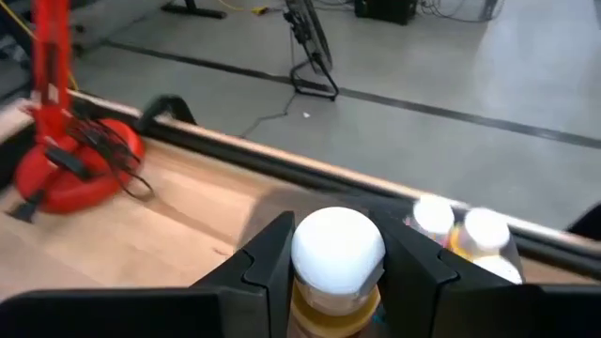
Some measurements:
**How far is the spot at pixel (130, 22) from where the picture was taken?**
2.82 metres, roughly.

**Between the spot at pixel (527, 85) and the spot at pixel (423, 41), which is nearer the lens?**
The spot at pixel (527, 85) sits closer.

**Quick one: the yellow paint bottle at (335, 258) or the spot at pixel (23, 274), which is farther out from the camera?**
Looks like the spot at pixel (23, 274).

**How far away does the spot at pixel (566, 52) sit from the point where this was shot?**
Estimated at 2.01 metres.

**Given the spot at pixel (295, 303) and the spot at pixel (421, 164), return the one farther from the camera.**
I think the spot at pixel (421, 164).

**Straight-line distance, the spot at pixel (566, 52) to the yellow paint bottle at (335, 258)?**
Close to 2.71 metres.

